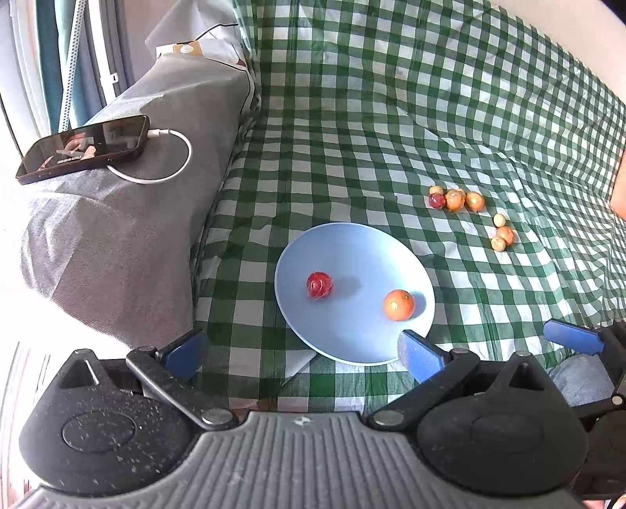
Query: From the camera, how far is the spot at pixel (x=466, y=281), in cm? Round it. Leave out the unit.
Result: 38
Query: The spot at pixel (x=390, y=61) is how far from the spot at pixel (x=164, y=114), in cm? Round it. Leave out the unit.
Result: 53
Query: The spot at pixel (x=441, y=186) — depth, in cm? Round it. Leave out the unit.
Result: 51
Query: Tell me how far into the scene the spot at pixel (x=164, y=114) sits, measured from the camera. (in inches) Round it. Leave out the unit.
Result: 11
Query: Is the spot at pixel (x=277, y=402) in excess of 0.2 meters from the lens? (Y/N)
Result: Y.
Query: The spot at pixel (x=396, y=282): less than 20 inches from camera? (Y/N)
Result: Y.
